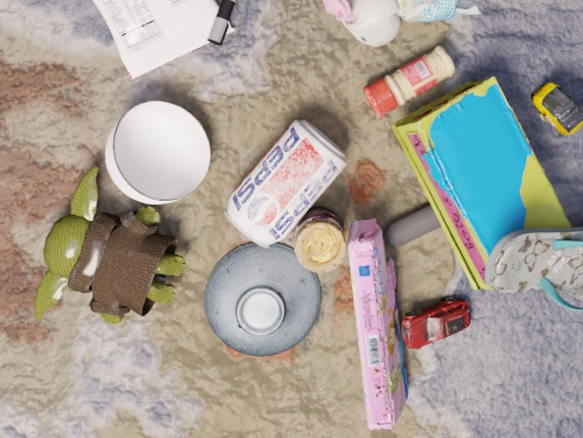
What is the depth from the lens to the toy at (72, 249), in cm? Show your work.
Edge pixels: (97, 164), (97, 313)
Actual size across the view ~ 16.6 cm
Size in pixels = 313 - 164 = 149 px
Focal length ~ 930 px
Depth = focal length * actual size / size in pixels = 930 * 16.6 / 149 = 103.6 cm
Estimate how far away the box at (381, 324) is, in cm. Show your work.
Edge pixels: (366, 218), (390, 429)
Actual size across the view ~ 24.0 cm
Size in pixels = sqrt((390 - 366)**2 + (429 - 218)**2) = 212 px
Depth = focal length * actual size / size in pixels = 930 * 24.0 / 212 = 105.3 cm
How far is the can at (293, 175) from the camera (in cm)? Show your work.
Edge pixels: (326, 135), (243, 234)
Actual size across the view ~ 14.6 cm
Size in pixels = sqrt((326 - 243)**2 + (234 - 135)**2) = 129 px
Depth = focal length * actual size / size in pixels = 930 * 14.6 / 129 = 105.3 cm
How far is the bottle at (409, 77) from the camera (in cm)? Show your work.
Edge pixels: (369, 104), (450, 57)
Actual size across the view ~ 11.0 cm
Size in pixels = sqrt((450 - 369)**2 + (104 - 57)**2) = 94 px
Depth = focal length * actual size / size in pixels = 930 * 11.0 / 94 = 108.8 cm
